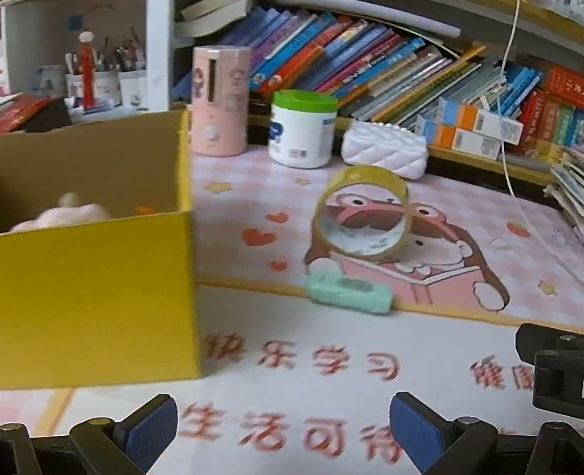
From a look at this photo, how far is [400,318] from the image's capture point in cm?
31.6

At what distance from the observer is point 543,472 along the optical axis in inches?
2.37

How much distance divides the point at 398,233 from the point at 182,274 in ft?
0.775

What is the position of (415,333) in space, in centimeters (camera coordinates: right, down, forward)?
(9.8, 7.4, 30.2)

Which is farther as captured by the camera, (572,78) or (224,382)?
(572,78)

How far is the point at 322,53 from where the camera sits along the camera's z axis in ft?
2.133

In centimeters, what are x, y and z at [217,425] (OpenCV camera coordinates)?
(-4.4, 10.9, 21.6)

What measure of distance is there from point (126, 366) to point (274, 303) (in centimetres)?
13.1

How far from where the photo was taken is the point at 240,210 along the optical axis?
1.463 feet

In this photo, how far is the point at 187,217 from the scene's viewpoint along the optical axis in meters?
0.185

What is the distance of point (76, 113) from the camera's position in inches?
29.18

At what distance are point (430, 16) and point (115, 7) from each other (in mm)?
718

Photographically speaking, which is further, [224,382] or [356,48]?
[356,48]

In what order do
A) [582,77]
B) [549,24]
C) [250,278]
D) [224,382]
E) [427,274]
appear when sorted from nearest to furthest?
[224,382] → [250,278] → [427,274] → [549,24] → [582,77]

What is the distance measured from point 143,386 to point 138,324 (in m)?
0.054

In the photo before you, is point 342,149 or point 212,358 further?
point 342,149

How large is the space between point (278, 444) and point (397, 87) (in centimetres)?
62.7

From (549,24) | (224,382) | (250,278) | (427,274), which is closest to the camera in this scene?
(224,382)

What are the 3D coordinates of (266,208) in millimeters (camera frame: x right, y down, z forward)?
(-29, -32, 455)

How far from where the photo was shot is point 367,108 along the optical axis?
69.2 cm

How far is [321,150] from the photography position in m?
0.566

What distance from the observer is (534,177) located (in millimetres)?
627

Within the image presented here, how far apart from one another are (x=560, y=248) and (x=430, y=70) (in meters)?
0.366
